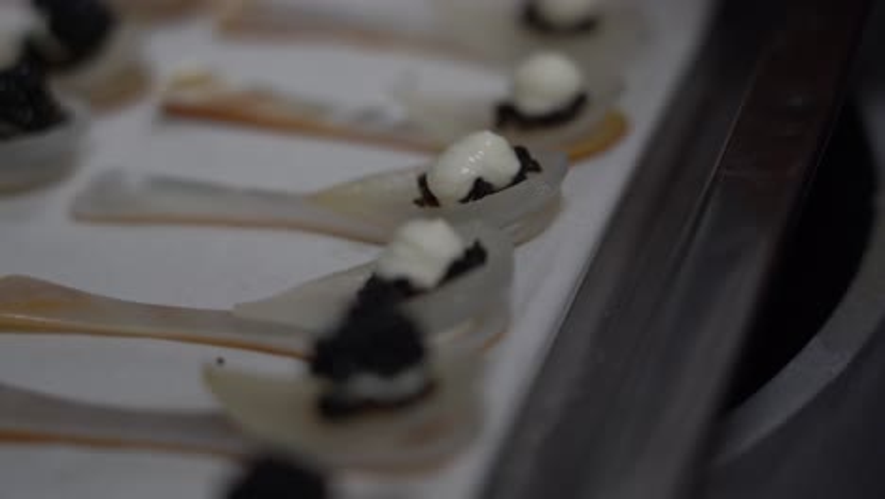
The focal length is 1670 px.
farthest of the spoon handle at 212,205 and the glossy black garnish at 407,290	the spoon handle
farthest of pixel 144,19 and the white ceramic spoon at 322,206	pixel 144,19
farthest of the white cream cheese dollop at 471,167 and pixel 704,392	the white cream cheese dollop at 471,167
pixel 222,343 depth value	35.7 cm
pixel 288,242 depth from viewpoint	38.8 cm
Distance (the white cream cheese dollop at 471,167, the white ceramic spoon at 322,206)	4.2 cm
